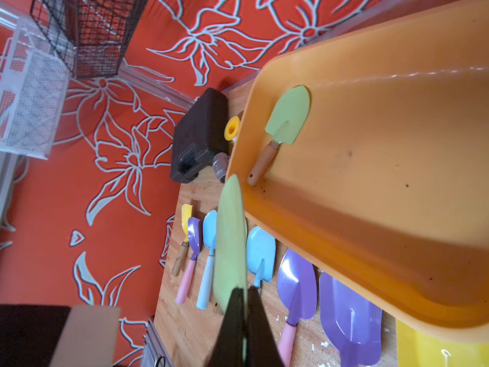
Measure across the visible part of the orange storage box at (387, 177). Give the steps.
True size ≈ 27.0 cm
Opposite edges: (387, 21), (387, 312)
Size in the image = 312 - 21 = 291 px
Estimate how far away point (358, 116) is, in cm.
29.1
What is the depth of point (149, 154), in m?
0.718
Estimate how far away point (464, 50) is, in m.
0.210
